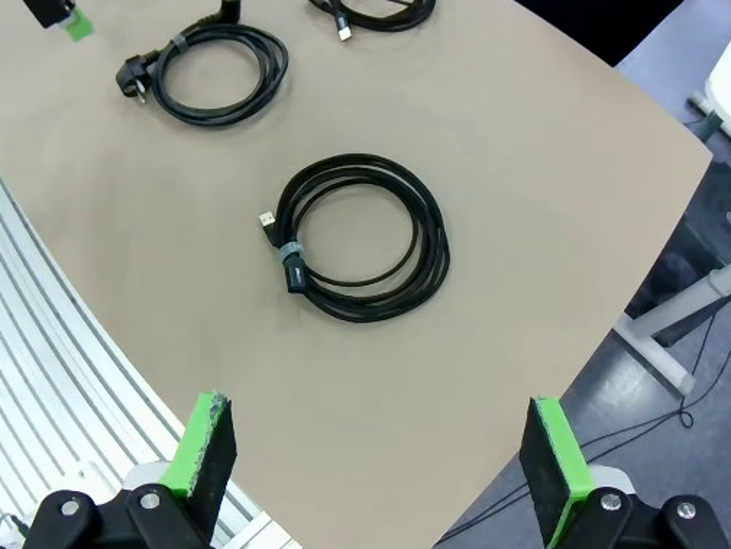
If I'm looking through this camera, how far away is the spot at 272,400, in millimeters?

425

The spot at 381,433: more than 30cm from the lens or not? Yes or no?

Yes

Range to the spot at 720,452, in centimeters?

121.9

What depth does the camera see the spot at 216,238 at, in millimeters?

472

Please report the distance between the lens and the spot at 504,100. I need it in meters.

0.527

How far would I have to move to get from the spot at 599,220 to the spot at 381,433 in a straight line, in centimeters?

29.3

